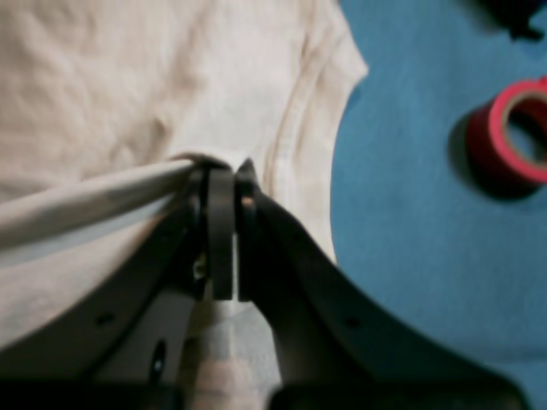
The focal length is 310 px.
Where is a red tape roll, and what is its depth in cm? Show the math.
Position in the image: (531, 98)
Edge pixels: (512, 84), (535, 187)
Size in the image = √((535 − 512)² + (187 − 84)²) = 106 px
Actual size ≈ 4.7 cm
Depth = focal length × actual size ÷ size in the image = 310 × 4.7 ÷ 106 = 13.7 cm
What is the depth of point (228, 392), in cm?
12.8
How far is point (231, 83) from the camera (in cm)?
15.1
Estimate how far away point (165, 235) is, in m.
0.08
